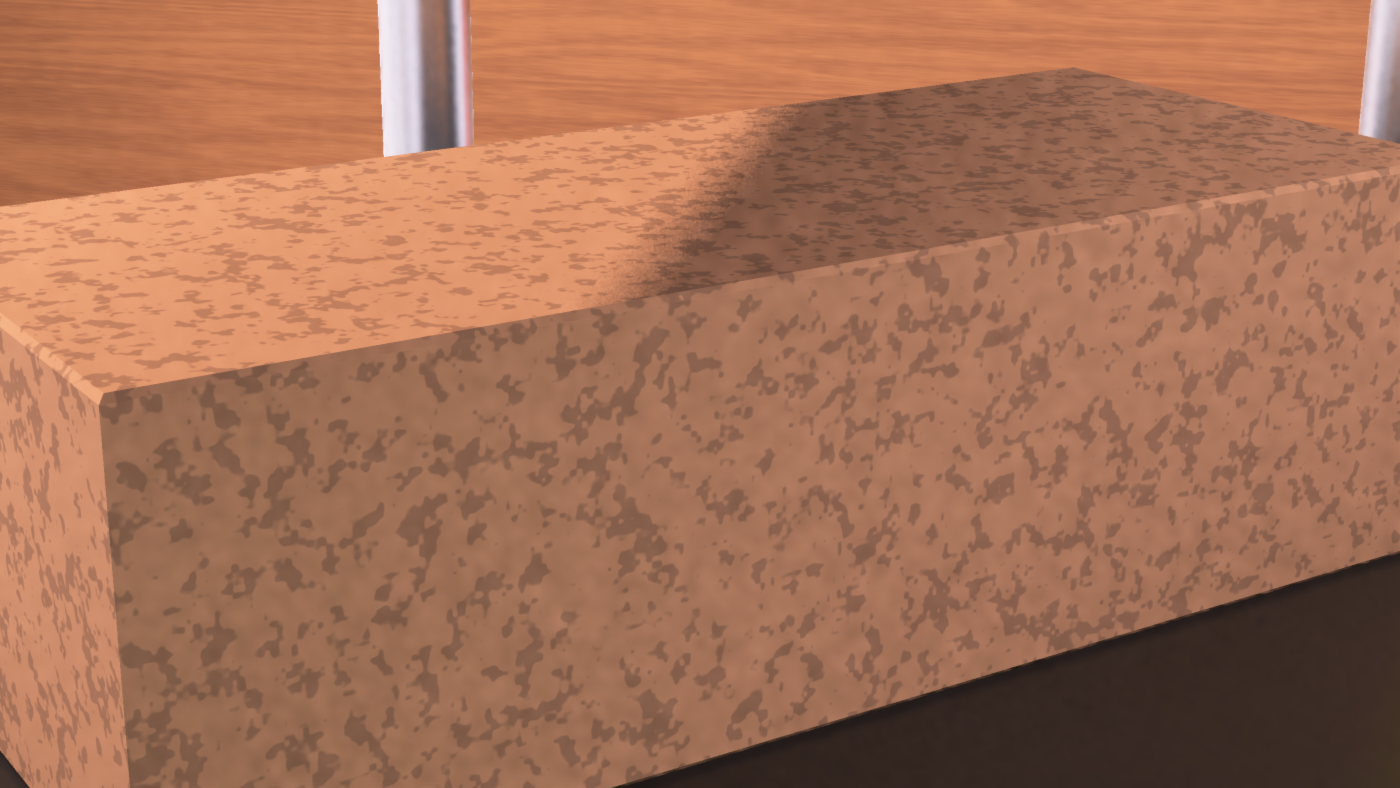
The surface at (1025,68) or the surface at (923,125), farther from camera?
the surface at (1025,68)

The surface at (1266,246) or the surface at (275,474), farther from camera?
the surface at (1266,246)

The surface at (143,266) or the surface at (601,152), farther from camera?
the surface at (601,152)

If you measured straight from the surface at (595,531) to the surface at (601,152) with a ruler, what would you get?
77 mm

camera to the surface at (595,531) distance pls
246 mm

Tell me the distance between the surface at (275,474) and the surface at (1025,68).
3158 mm

